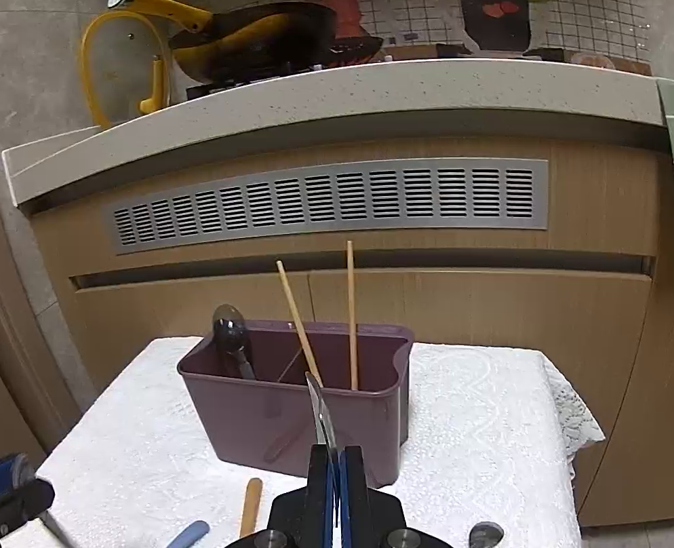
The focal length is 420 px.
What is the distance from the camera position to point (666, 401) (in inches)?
17.87

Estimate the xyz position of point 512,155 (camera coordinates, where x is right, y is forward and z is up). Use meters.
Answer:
(0.187, 0.414, 0.135)

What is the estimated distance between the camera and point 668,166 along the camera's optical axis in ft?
1.181

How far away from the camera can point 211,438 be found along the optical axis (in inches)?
13.81

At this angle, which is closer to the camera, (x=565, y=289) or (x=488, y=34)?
(x=565, y=289)

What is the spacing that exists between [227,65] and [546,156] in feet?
1.705

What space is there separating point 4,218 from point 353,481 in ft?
2.438

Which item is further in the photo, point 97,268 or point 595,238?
point 97,268

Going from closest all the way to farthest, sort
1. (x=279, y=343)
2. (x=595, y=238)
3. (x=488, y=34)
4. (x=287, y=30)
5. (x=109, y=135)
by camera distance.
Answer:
(x=279, y=343)
(x=595, y=238)
(x=109, y=135)
(x=287, y=30)
(x=488, y=34)

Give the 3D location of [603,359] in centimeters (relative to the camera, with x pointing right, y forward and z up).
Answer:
(35.2, 46.1, -9.8)

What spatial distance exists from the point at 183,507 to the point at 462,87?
47.6 centimetres

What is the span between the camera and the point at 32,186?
1.783 ft

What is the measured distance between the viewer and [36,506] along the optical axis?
0.143m

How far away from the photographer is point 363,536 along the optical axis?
7.6 cm

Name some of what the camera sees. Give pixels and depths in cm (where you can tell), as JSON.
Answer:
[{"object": "wooden handle", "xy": [251, 505], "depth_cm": 30.2}, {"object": "black shovel-handled spoon", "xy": [321, 414]}, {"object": "small metal spoon", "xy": [483, 539], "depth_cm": 24.5}, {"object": "blue plastic spoon", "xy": [182, 542], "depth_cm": 26.8}, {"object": "dark spoon", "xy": [232, 336], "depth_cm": 37.3}]

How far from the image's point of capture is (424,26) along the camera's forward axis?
2.793 feet

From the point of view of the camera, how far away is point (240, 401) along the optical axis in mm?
312

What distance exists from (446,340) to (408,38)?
2.438 ft
